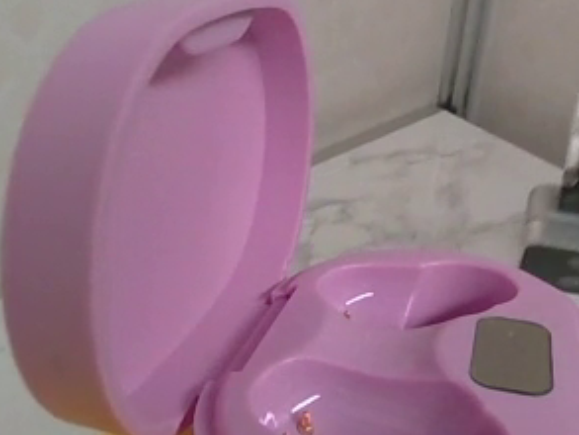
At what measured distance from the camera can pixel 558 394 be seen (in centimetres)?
7.2

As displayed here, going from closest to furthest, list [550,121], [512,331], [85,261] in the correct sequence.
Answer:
[85,261] → [512,331] → [550,121]

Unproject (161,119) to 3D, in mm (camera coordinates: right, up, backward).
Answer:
(-13, 10, -81)

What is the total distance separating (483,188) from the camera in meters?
0.75

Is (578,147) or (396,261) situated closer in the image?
(396,261)

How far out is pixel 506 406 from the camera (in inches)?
2.77

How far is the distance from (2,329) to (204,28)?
54.5 centimetres

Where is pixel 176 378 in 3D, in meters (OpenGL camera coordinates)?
(-0.011, -0.016, -0.079)

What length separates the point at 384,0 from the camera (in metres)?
0.79

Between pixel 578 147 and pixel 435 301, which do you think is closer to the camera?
pixel 435 301

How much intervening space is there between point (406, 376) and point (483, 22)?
0.86 m

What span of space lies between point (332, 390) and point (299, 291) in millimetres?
19

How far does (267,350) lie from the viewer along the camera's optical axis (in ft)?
0.27

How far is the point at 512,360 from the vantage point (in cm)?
7.8

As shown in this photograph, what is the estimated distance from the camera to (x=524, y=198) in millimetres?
739

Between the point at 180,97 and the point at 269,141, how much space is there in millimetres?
24

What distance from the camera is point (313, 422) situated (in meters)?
0.07

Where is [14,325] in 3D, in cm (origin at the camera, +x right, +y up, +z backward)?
(-2.0, -0.8, -5.9)

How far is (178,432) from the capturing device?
0.07 meters

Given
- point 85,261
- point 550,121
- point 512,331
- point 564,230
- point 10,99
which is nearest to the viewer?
point 85,261

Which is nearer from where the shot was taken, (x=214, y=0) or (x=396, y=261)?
(x=214, y=0)

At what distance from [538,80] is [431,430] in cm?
84.3

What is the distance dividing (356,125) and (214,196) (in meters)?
0.78
